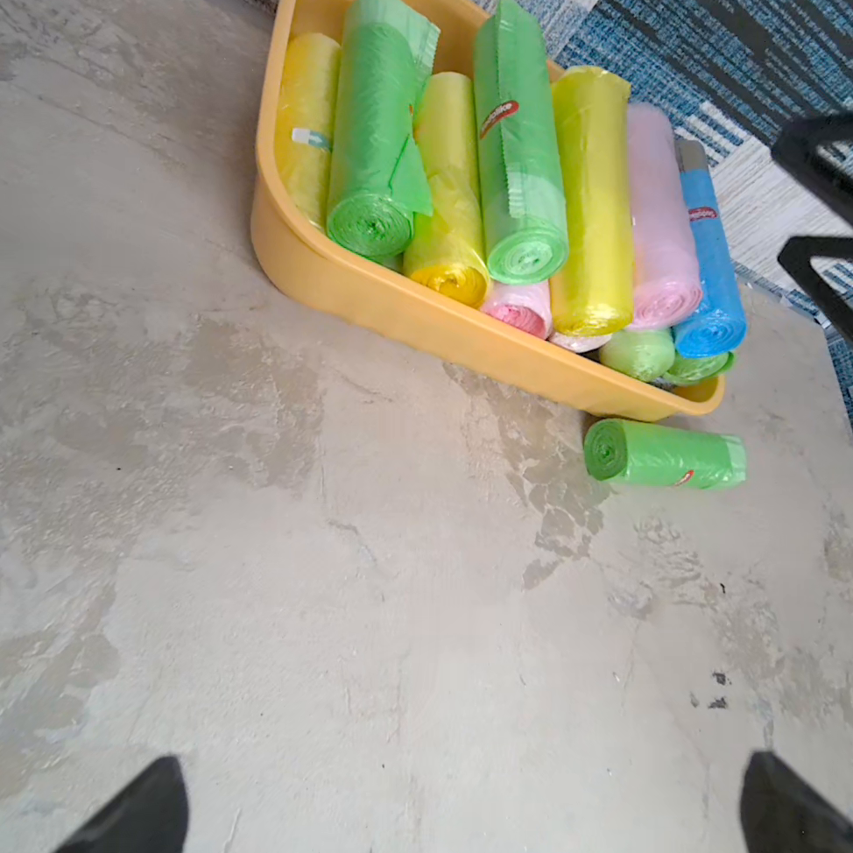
TCP lateral offset to the yellow roll near (446, 250) (cm; count right as positive): -1.1
the green roll near (638, 454) lateral position vs fingertips (cm; count right as positive): 11.6
the yellow roll near (446, 250) offset above or below gripper aim (wrist camera) (cm; use signs: + is up): 3.6
up/down move to align with the pink roll near (667, 264) (tool frame) (cm; count up as positive): 2.2
the pink roll near (667, 264) lateral offset (cm; use signs: + is right): 11.5
the green roll near (638, 454) depth (from camera) (cm): 39.9
